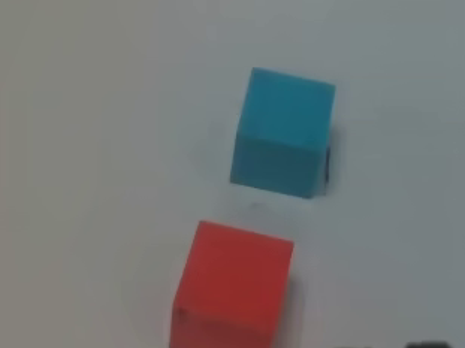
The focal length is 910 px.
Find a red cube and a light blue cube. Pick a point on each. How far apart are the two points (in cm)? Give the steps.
Red cube: pixel (232, 291), depth ≈ 35.5 cm
Light blue cube: pixel (286, 130), depth ≈ 41.0 cm
Gap across the image ≈ 6.7 cm
Depth gap = 41.0 - 35.5 = 5.5 cm
Straight-line distance = √(gap across the image² + depth gap²) = √(6.7² + 5.5²) = 8.7 cm
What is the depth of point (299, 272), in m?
0.414
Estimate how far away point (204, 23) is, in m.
0.500
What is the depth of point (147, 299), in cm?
39.3
